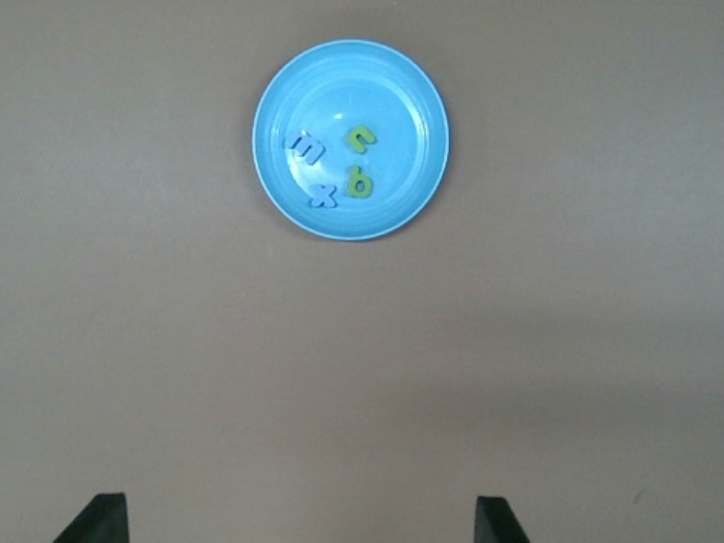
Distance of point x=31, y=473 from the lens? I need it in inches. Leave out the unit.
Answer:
25.4
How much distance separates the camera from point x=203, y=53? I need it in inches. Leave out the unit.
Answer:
24.5
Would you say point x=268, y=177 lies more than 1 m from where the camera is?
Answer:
nope
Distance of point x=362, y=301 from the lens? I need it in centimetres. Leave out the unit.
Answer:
64.2
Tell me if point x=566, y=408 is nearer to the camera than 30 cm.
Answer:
nope
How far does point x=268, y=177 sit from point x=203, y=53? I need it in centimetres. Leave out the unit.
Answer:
14.8
